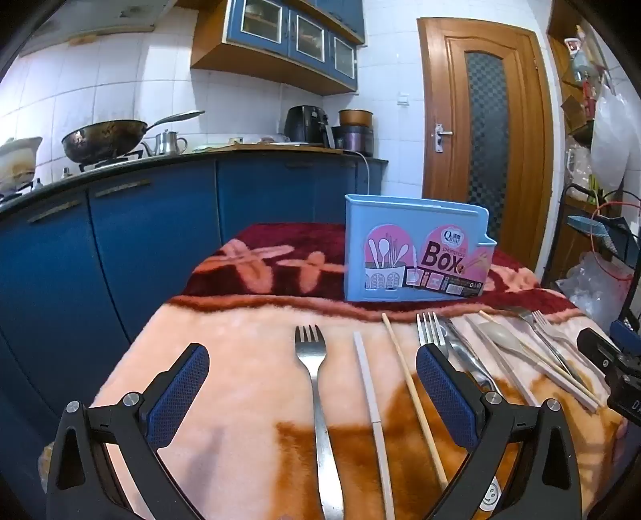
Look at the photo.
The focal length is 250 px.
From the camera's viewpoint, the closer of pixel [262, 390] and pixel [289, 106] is pixel [262, 390].
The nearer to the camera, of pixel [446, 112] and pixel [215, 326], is pixel [215, 326].
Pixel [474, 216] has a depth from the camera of 222 mm.
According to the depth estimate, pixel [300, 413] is 139 mm from the camera.
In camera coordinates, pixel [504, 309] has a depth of 232 mm.
